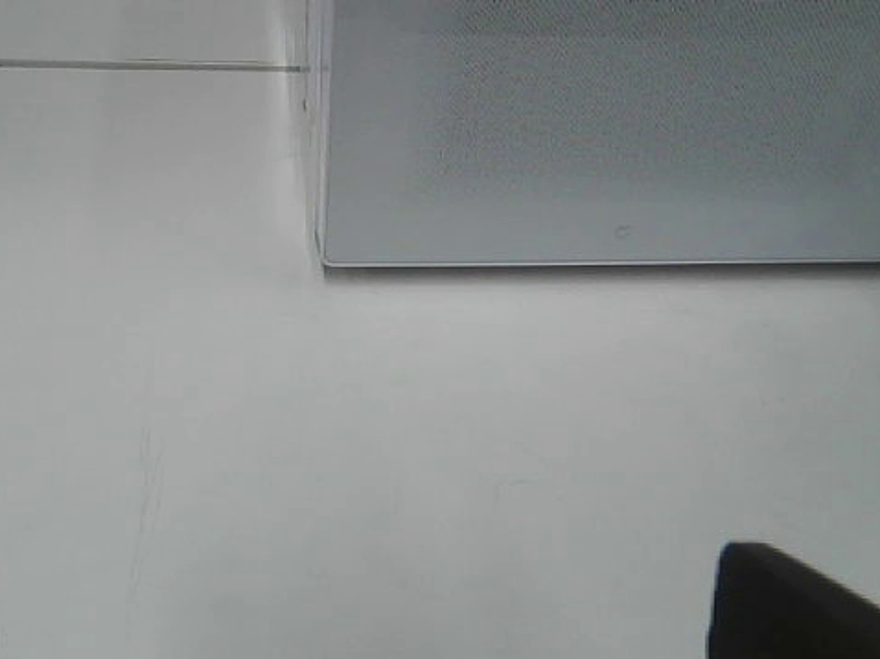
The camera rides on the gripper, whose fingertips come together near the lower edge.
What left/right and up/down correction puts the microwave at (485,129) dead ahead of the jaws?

right: 7.6 centimetres, up: 3.5 centimetres

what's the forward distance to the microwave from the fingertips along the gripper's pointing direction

41.5 centimetres

